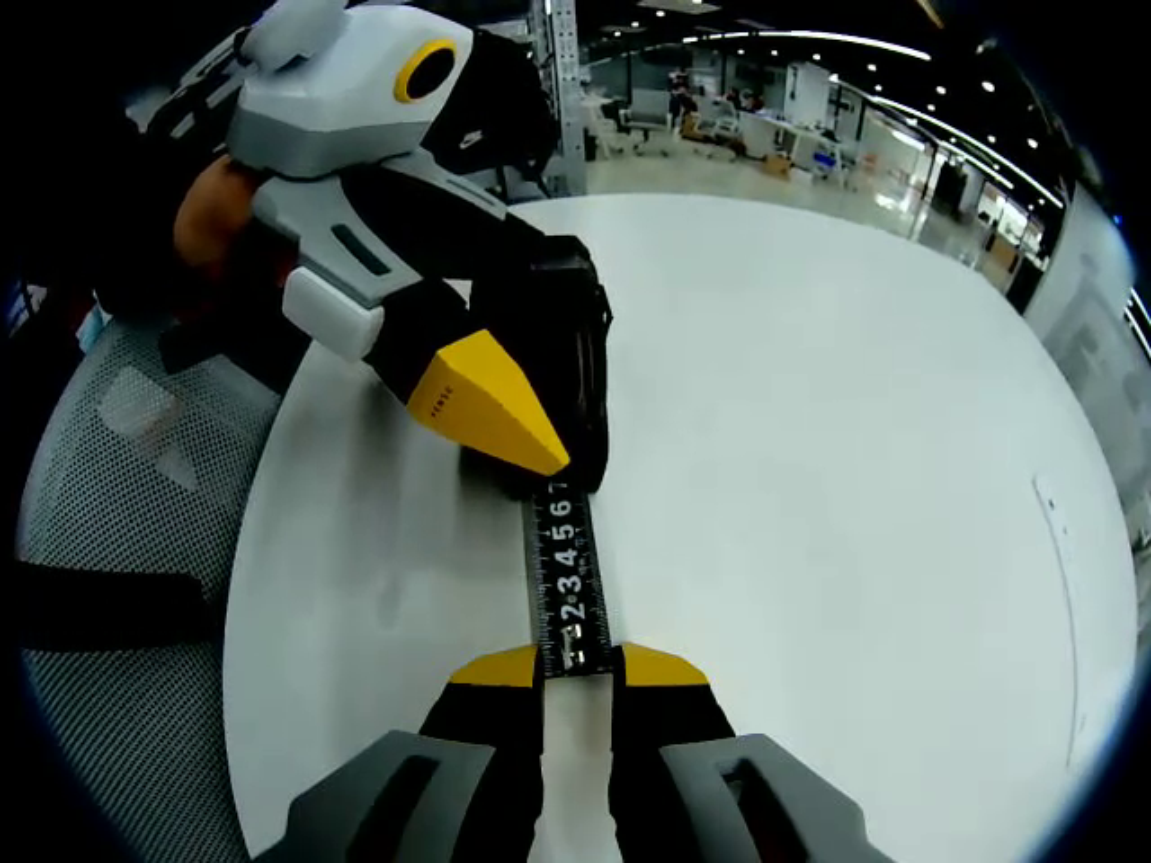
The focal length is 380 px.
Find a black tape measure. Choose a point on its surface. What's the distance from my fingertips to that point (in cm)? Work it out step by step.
Where the fingertips would meet: pixel (591, 634), depth ~ 12.5 cm
Black tape measure: pixel (565, 588), depth ~ 11.8 cm
Ahead = object depth - fingertip depth = 11.8 - 12.5 = -0.7 cm
Right of the fingertips ~ -0.9 cm
Down from the fingertips ~ -2.0 cm
Distance = sqrt(ahead**2 + right**2 + down**2) = sqrt((-0.7)**2 + (-0.9)**2 + (-2.0)**2) = 2.3 cm
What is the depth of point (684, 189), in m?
2.180
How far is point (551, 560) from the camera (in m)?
0.124
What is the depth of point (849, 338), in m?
0.217
